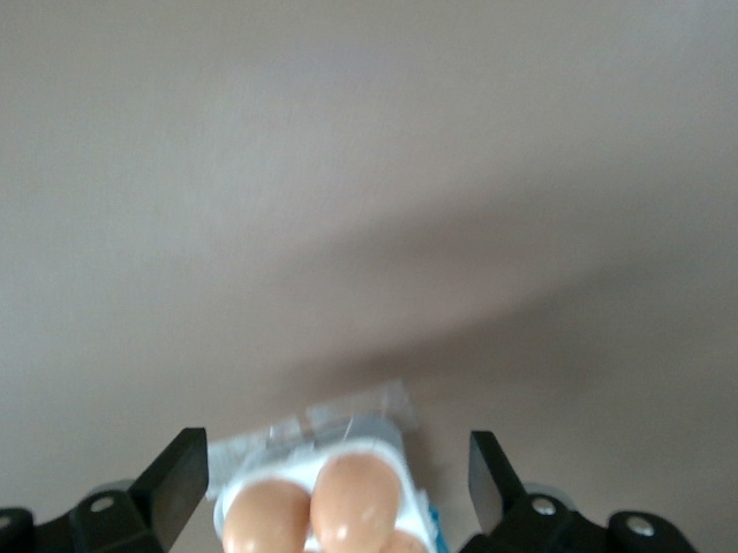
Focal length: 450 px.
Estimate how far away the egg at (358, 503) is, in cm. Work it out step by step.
True size ≈ 4.0 cm
Edges: (311, 503), (399, 503)
Size in the image = 399 - 311 = 88 px
Depth = focal length * true size / size in the image = 450 * 4.0 / 88 = 20.5 cm
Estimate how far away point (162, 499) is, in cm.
11.7
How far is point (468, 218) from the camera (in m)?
0.22
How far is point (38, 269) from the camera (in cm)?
23.5
